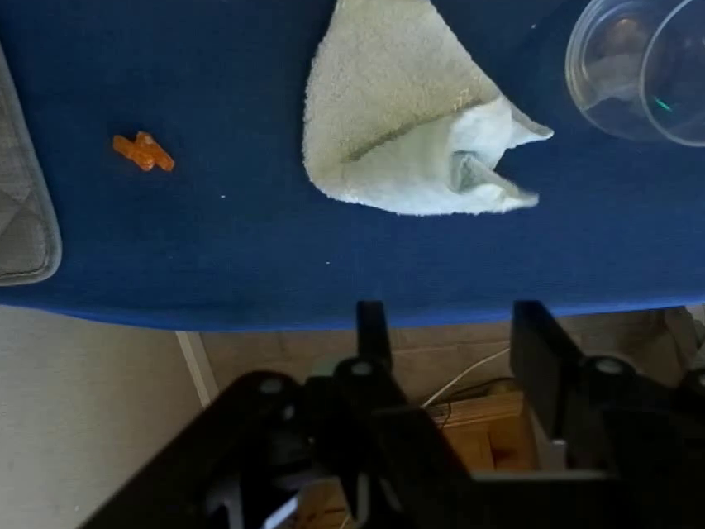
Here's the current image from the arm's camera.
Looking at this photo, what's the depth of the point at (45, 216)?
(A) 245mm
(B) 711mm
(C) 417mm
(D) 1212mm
(C)
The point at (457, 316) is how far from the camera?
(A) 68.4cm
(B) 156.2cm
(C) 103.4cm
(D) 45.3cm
(D)
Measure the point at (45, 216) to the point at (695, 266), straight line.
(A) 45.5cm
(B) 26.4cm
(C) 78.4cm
(A)
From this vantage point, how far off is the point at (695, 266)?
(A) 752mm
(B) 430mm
(B)
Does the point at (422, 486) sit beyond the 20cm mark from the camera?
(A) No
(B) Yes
(A)
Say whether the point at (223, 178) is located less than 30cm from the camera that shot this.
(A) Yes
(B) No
(B)
